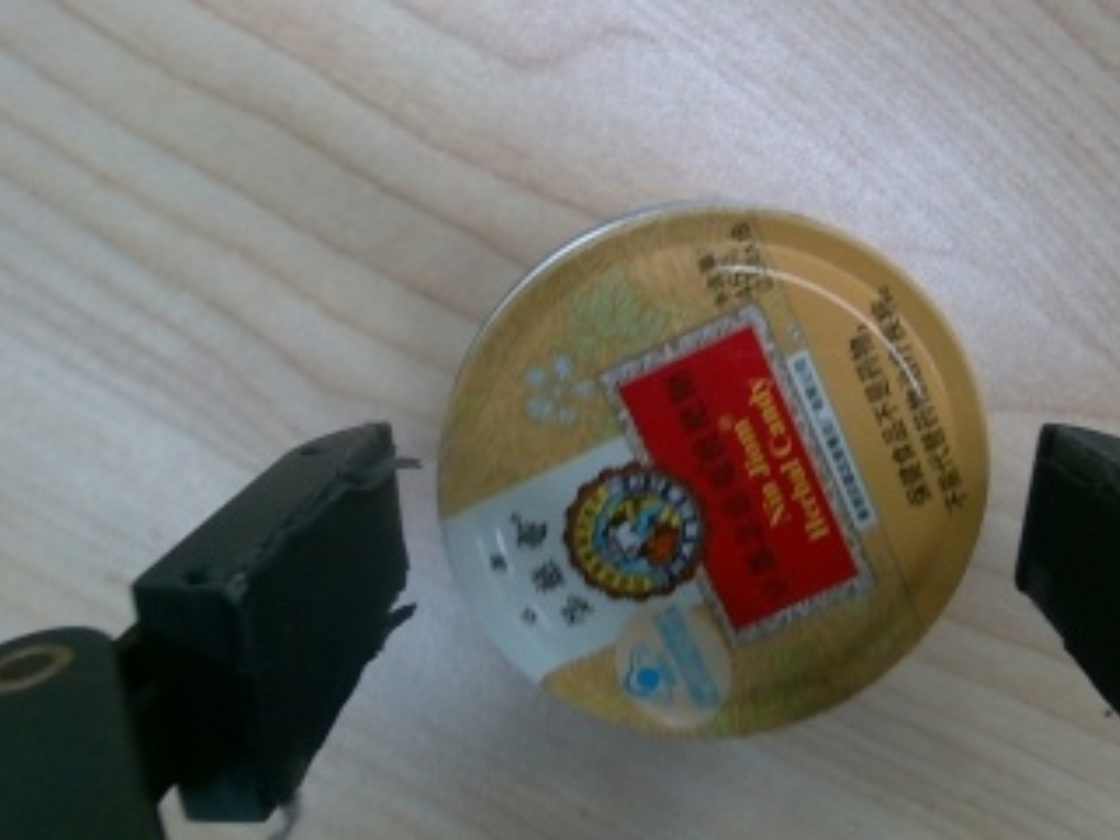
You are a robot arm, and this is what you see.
Please work out how wide the round candy tin seen at (715, 453) is.
Answer:
69 millimeters
So how far away from us is the round candy tin seen at (715, 453) in this picture?
Answer:
95 millimeters
